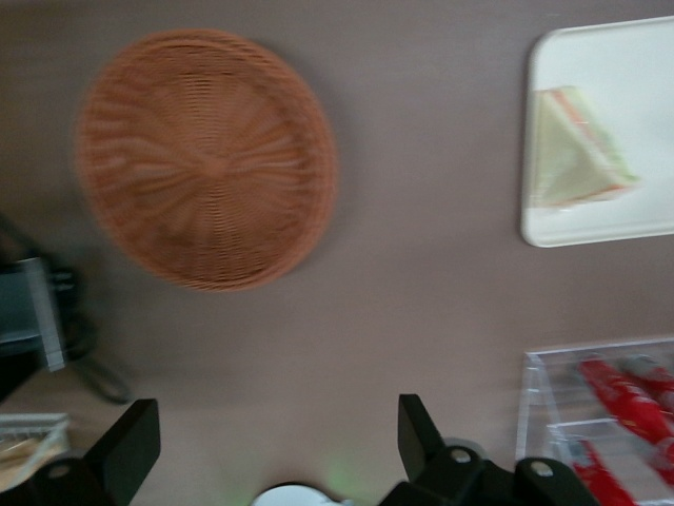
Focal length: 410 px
Input: Depth of the point at (x=587, y=81) from the viewer? [meters]
Output: 0.490 m
Input: Is the point at (x=335, y=445) at a shallower depth than the point at (x=638, y=391)? True or false?
Output: False
Input: The point at (x=92, y=105) and the point at (x=237, y=392): which of them is farther from the lens?
Output: The point at (x=237, y=392)
